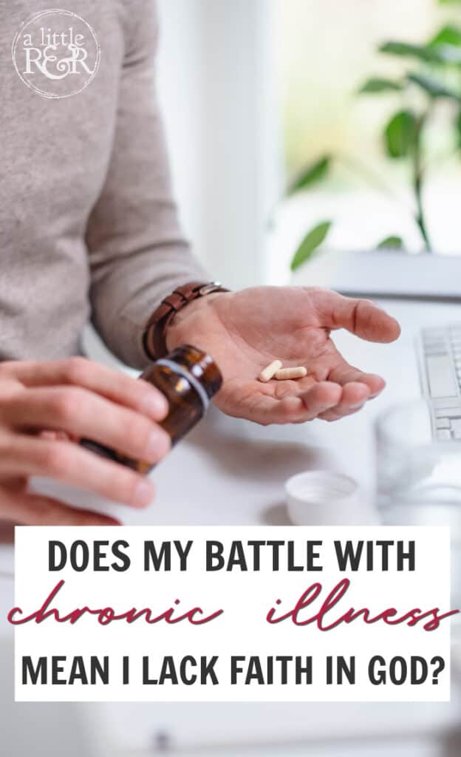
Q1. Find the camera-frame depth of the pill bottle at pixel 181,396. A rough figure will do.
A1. 659 mm.

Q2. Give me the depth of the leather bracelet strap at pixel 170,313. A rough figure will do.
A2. 917 mm.

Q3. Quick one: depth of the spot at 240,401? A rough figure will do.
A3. 819 mm.

